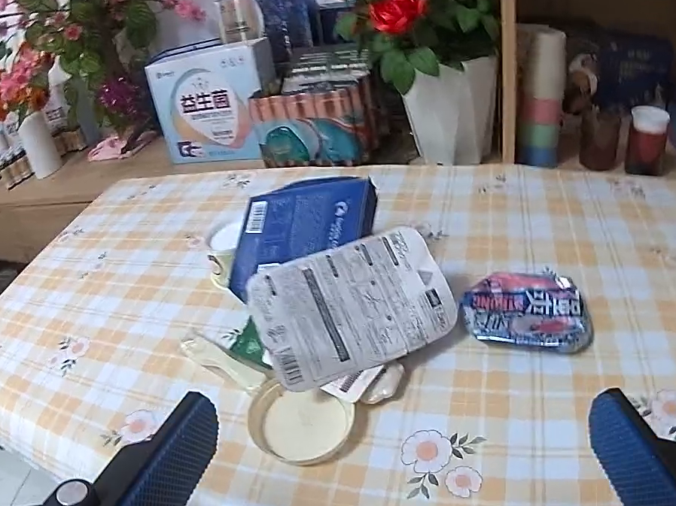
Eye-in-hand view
Query: Would nudging the camera rightward bring the red-blue foil wrapper closer to the middle of the view?
Result: Yes.
Query: If a line-scan sensor read this frame column by column starting from the right edge, which would it capture first, the red-blue foil wrapper or the white blister card seen at (x=348, y=310)?
Result: The red-blue foil wrapper.
